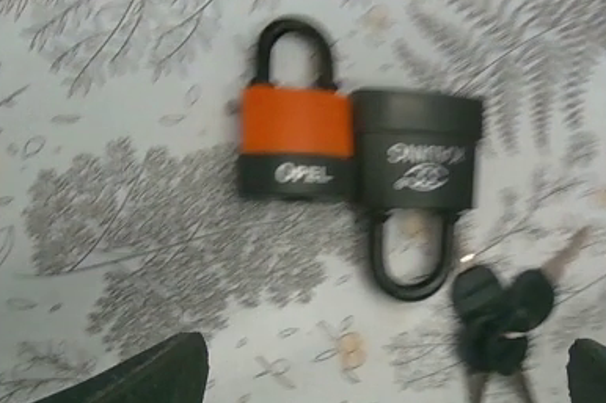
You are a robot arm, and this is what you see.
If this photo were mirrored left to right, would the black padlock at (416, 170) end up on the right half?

No

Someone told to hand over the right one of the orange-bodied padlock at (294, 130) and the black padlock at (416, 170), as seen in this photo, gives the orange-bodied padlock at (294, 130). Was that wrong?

Yes

